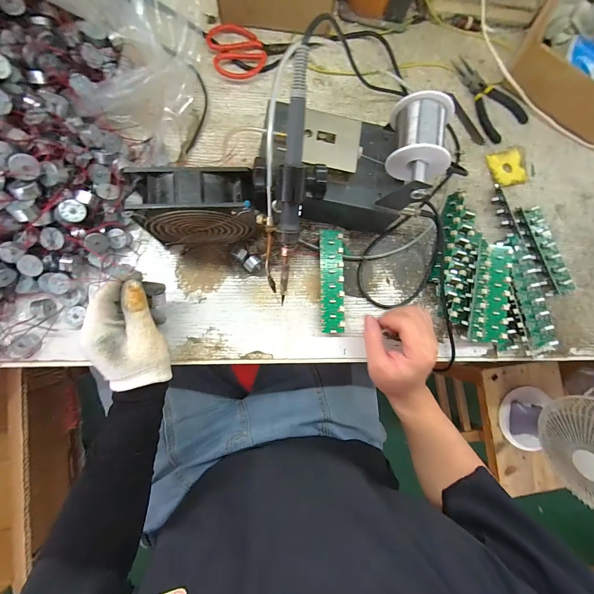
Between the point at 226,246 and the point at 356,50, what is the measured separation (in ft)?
1.16

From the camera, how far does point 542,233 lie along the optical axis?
44.4 centimetres

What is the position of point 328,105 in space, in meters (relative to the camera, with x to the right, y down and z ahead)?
(0.046, -0.282, 0.436)

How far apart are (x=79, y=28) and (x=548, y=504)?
173.8cm

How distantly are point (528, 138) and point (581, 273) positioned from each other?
226 mm

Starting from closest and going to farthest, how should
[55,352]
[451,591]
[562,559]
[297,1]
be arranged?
[451,591], [562,559], [55,352], [297,1]

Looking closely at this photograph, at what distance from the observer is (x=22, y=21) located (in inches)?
12.94

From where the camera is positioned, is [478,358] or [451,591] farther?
[478,358]

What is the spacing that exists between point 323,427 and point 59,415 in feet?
1.77

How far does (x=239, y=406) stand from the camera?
49.6cm

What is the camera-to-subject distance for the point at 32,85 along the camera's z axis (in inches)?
13.38

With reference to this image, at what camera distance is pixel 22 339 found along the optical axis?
1.097ft

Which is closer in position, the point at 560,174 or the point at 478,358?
the point at 478,358

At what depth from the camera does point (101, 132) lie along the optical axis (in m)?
0.34

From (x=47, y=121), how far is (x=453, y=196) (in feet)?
1.69

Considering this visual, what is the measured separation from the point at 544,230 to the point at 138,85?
576 millimetres

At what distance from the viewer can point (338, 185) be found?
34.9 cm

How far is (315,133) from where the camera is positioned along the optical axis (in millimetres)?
328

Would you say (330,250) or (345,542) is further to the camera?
(330,250)

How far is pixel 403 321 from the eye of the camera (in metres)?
0.34

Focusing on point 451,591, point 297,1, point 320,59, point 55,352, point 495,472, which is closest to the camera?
point 451,591

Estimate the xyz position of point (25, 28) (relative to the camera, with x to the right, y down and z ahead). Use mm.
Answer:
(-304, -301, 332)

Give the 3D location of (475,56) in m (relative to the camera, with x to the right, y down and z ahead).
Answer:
(0.287, -0.387, 0.476)
